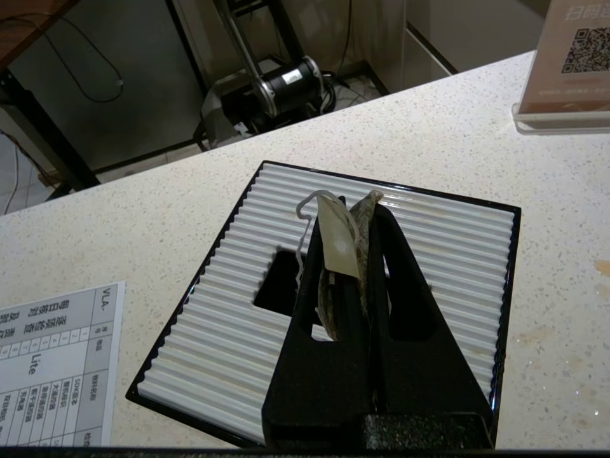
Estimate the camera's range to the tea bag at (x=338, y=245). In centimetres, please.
10 cm.
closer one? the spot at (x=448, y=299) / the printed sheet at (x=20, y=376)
The spot at (x=448, y=299).
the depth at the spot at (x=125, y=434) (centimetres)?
29 cm.
